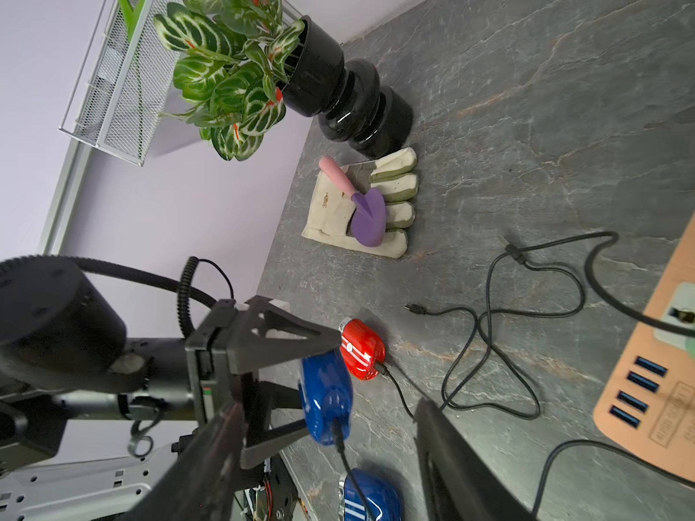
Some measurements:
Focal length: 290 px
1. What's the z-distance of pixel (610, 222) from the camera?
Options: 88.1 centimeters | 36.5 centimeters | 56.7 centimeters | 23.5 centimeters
23.5 centimeters
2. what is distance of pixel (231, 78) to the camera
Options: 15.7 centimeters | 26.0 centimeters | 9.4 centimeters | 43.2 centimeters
26.0 centimeters
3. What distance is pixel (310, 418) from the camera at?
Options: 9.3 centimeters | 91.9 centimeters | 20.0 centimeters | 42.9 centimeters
20.0 centimeters
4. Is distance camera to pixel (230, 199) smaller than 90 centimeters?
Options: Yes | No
Yes
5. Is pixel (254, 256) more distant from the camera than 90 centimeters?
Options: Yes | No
No
